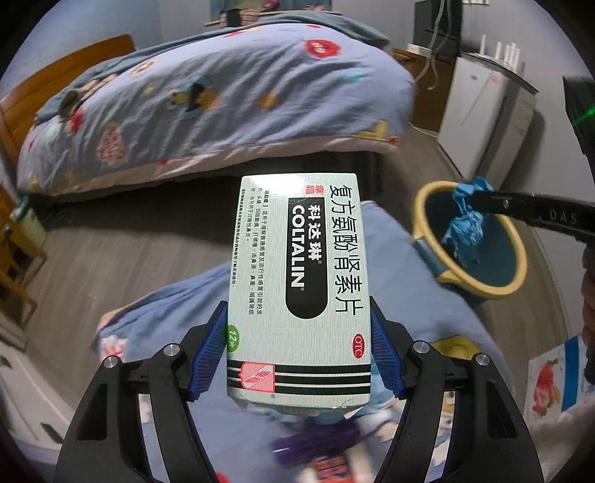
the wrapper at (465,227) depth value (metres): 0.151
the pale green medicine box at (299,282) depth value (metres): 0.107
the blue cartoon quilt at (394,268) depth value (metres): 0.305
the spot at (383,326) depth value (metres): 0.089
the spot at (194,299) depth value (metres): 0.270
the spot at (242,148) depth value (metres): 0.448
